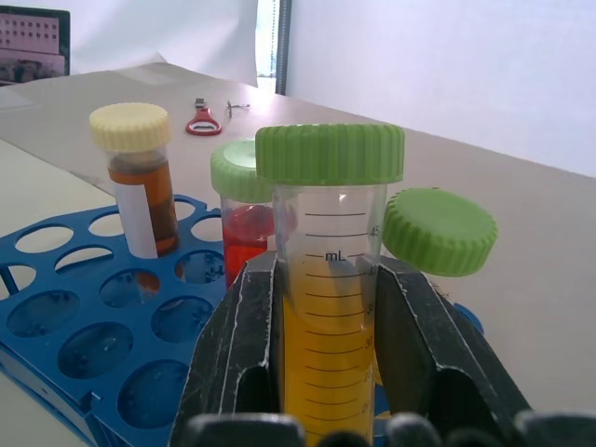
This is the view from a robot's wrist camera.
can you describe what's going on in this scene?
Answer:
a dark gripper has its fingers on either side of a clear, green-capped tube of yellow-orange liquid. a blue rack sits on the table, with a red-liquid tube and a brown-liquid tube nearby. further back on the pale tabletop there's a small red-handled object, with white walls behind.
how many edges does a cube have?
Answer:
a cube has 12 edges.
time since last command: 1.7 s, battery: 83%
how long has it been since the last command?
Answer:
1.7 seconds
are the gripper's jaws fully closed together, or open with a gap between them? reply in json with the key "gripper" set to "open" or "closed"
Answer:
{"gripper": "open"}
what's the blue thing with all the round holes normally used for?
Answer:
it's a rack for holding tubes upright.
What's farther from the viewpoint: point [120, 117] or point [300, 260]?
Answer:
Looks like point [120, 117].
